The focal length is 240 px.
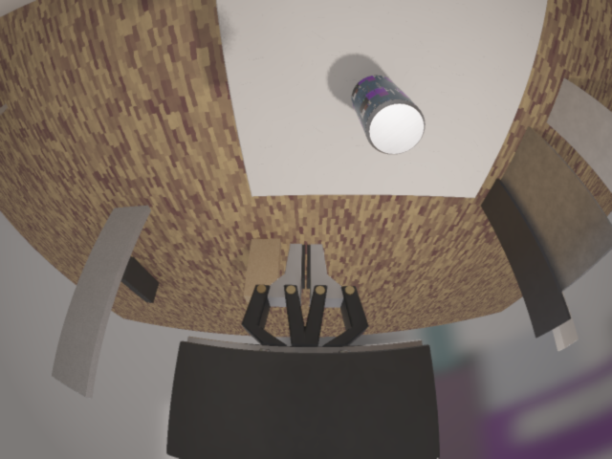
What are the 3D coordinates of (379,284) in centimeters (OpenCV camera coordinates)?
(79.9, 60.0, 252.6)

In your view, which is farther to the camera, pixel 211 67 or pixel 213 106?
pixel 213 106

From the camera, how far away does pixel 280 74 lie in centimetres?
29.2

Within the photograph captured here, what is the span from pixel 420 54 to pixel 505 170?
63.84 inches

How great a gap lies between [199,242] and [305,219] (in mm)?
933

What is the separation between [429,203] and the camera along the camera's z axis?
1557mm

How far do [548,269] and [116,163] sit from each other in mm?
2730

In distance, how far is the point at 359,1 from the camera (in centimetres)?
20.6

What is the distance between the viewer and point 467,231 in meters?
1.817

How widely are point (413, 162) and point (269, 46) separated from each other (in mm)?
315

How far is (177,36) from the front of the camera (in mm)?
724

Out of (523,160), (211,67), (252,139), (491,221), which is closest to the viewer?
(252,139)

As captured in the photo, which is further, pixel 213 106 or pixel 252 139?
pixel 213 106

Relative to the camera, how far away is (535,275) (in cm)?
97.1

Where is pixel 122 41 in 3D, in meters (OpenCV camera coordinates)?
(-0.871, -0.894, 0.667)

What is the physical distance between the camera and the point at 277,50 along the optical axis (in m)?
0.263

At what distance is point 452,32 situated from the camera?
0.714ft

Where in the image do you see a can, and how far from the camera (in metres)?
(387,115), 0.234 metres
